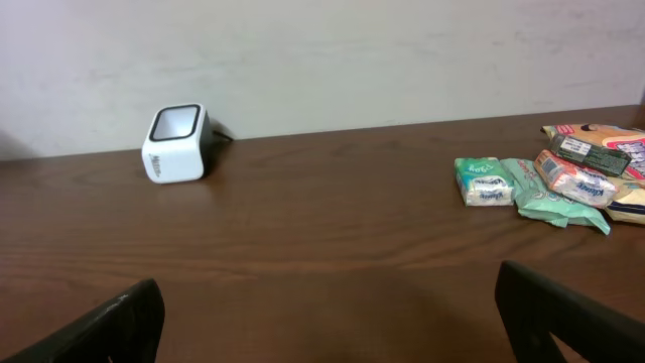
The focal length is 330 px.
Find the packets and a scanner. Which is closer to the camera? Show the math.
Packets: at (533, 182), depth ≈ 37.0 cm
Scanner: at (173, 143), depth ≈ 45.7 cm
Depths: 37.0 < 45.7
Closer: packets
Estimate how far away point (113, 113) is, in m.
0.575
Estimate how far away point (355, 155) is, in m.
0.524
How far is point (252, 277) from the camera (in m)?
0.326
